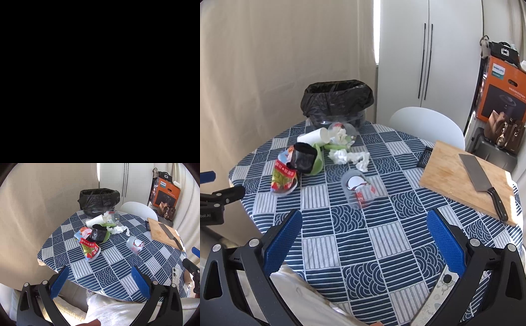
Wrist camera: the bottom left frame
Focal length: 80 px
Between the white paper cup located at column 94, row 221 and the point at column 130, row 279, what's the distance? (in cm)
31.8
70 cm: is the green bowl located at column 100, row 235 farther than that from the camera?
No.
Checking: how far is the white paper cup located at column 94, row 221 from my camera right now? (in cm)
38.1
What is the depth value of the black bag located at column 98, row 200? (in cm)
36.7
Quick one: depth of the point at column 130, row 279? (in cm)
26.3
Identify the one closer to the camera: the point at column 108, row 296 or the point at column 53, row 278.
point at column 53, row 278
